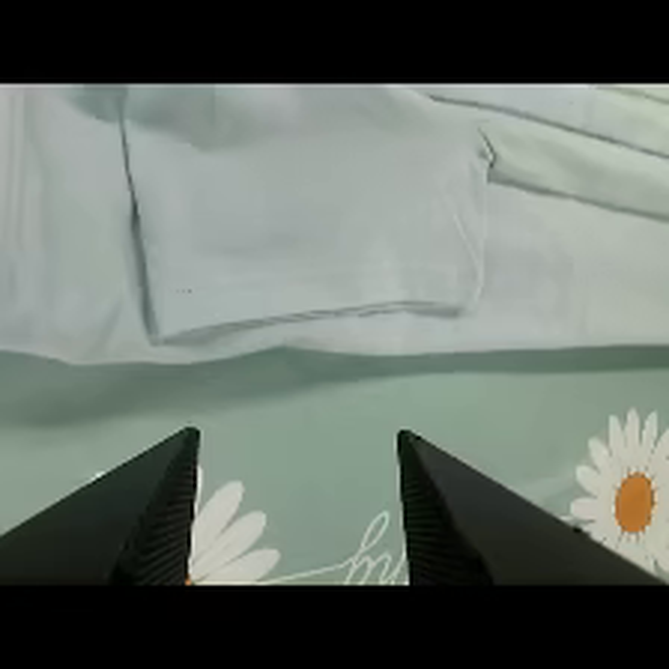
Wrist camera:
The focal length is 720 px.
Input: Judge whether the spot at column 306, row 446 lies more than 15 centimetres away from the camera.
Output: Yes.
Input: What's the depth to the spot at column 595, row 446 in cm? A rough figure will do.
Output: 44
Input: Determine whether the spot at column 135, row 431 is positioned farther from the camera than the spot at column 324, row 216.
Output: No.
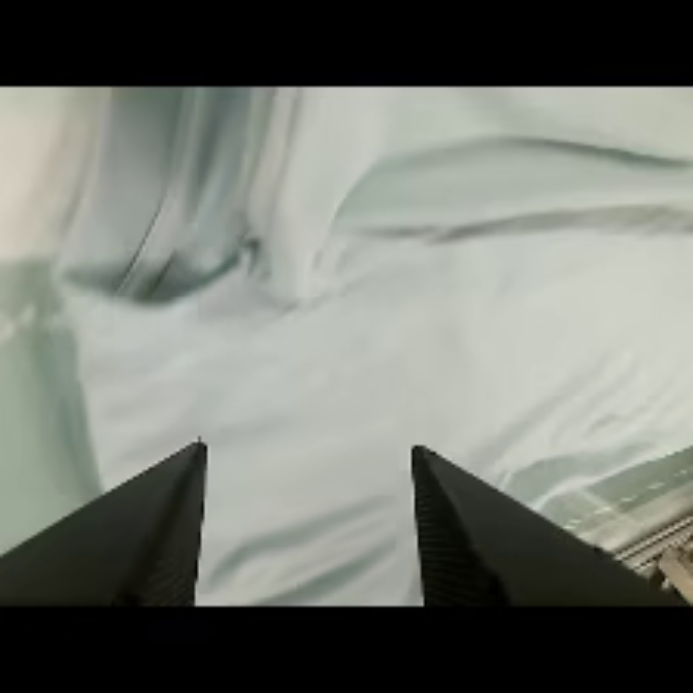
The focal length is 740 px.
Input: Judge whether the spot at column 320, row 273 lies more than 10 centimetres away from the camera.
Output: Yes.
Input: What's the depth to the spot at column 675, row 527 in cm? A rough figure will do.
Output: 66
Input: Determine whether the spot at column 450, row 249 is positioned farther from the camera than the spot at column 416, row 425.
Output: No.
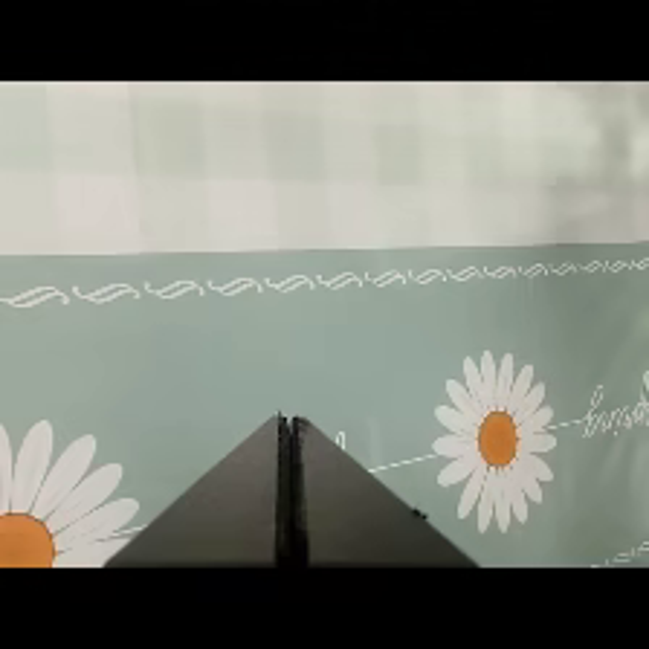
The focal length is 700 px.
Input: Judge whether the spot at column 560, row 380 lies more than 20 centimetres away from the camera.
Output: Yes.
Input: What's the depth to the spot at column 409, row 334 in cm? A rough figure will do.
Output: 44
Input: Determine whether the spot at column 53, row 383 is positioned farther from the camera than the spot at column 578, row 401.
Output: No.
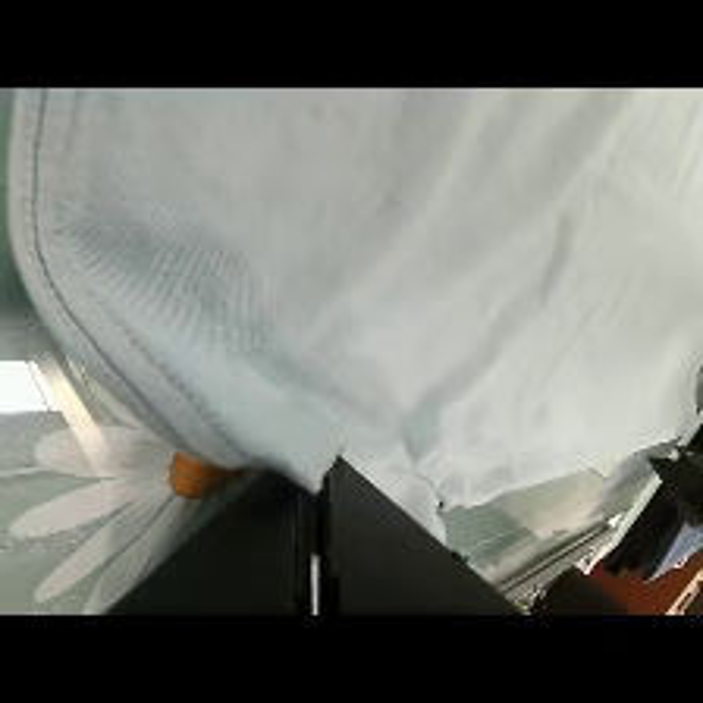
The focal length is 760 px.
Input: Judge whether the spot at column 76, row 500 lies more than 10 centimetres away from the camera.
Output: Yes.
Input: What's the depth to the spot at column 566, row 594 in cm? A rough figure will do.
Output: 70
